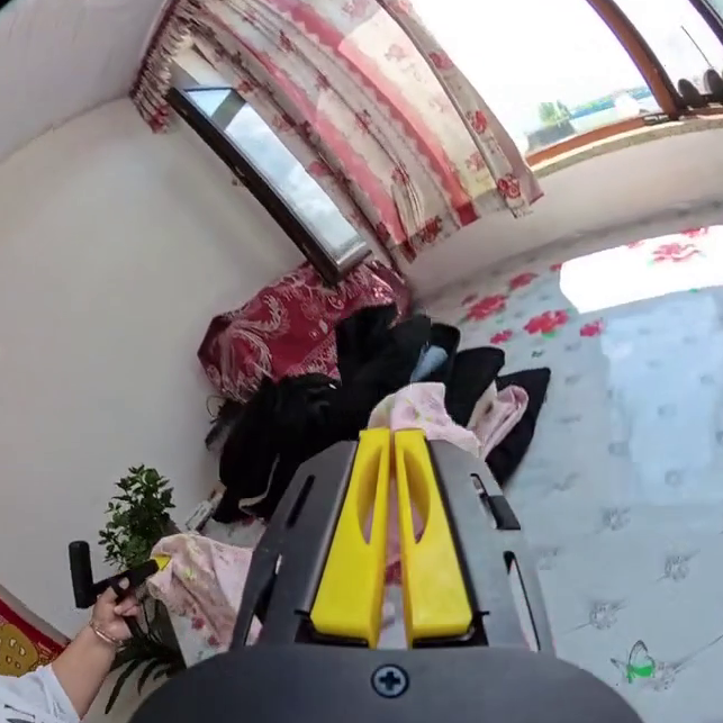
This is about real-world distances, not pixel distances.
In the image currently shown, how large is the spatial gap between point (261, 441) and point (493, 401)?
650mm

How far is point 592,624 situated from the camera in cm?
30.0

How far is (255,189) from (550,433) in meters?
2.032

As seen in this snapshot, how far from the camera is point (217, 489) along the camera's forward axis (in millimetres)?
1829

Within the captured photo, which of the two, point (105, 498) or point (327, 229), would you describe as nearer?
point (105, 498)

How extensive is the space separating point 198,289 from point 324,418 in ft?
6.126

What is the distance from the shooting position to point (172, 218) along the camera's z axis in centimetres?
214.8

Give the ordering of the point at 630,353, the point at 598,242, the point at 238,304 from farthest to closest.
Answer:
the point at 238,304, the point at 598,242, the point at 630,353

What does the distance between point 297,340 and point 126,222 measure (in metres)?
1.692

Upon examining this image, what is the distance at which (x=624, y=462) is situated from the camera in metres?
0.500

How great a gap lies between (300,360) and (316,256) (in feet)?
2.249

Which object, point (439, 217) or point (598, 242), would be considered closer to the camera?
point (598, 242)

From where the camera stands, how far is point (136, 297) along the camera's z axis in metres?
1.892

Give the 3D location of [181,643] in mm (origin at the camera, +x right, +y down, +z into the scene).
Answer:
(-783, 1102, 834)

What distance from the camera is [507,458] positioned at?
2.083 ft

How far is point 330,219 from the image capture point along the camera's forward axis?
2175 mm

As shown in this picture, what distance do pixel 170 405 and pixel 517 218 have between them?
7.817 feet

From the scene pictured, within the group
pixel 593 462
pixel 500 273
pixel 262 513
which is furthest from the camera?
pixel 500 273

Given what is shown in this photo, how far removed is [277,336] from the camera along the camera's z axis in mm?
1774

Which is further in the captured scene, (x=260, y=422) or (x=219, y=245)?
(x=219, y=245)

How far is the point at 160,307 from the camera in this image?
1.977 metres

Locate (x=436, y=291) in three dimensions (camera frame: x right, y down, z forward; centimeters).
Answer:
(52.3, -50.3, 221.5)

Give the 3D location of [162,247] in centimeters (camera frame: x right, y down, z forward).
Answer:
(-144.6, -90.4, 206.7)
